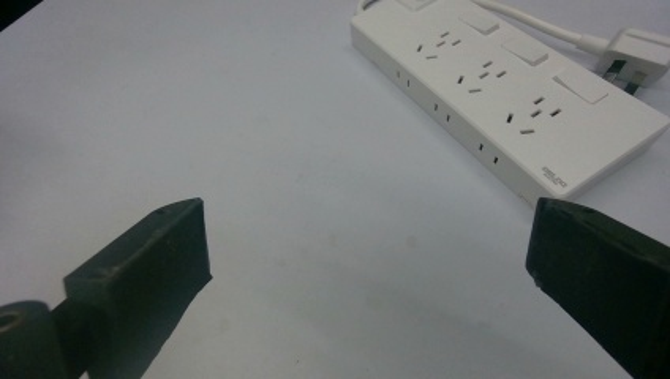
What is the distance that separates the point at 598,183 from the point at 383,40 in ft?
0.58

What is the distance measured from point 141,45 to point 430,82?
0.31 meters

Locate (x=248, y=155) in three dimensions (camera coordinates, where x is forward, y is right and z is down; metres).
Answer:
(0.261, -0.065, -0.025)

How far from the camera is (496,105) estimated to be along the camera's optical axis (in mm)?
217

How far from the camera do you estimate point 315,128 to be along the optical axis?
0.26m

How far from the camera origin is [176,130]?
0.29m

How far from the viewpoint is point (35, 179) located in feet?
0.98

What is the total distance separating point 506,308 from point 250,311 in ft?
0.46

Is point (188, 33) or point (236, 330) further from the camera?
point (188, 33)

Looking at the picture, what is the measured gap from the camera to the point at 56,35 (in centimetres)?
40.7

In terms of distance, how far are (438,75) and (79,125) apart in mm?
323

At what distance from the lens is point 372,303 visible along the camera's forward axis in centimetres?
19.0

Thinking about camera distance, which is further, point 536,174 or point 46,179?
point 46,179

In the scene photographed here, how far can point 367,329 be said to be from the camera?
0.603ft

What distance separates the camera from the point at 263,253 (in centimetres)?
21.7

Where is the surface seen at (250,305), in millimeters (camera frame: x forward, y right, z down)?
(202, -49, 69)

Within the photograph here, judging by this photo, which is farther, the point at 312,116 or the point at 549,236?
the point at 312,116

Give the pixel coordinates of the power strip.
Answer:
(506, 95)
